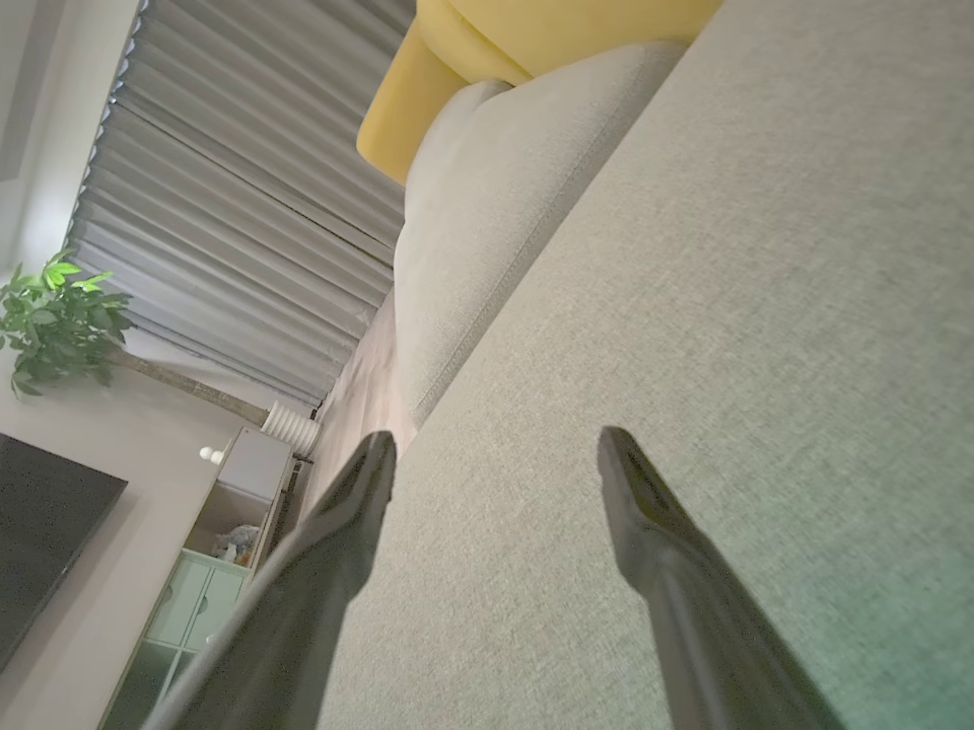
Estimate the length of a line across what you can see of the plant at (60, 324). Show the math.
Real size ≈ 77.2 cm
Opposite edges: (32, 396), (81, 271)
Apparent size = √((81 − 32)² + (396 − 271)²) = 134 px
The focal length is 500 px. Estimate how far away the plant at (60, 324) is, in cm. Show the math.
Depth = focal length × real size / apparent size = 500 × 77.2 / 134 = 288.1 cm
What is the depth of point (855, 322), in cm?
14.4
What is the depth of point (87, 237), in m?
3.293
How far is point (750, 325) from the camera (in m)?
0.175
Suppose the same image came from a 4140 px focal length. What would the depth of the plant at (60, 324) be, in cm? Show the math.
Depth = focal length × real size / apparent size = 4140 × 77.2 / 134 = 2385.1 cm
